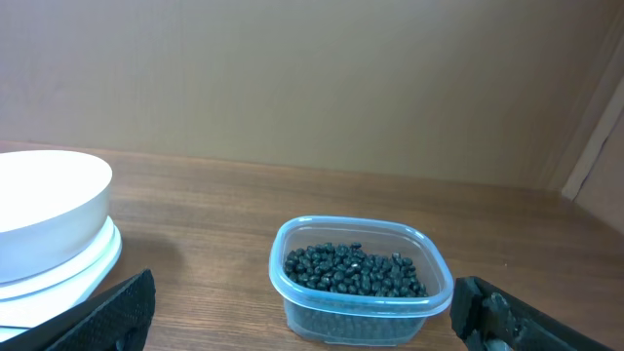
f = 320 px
The distance between the lens and the white bowl at 55,181 is 14.0 inches.
I need to move sideways to line up with the white bowl at 55,181, and the move is 11.4 inches left.
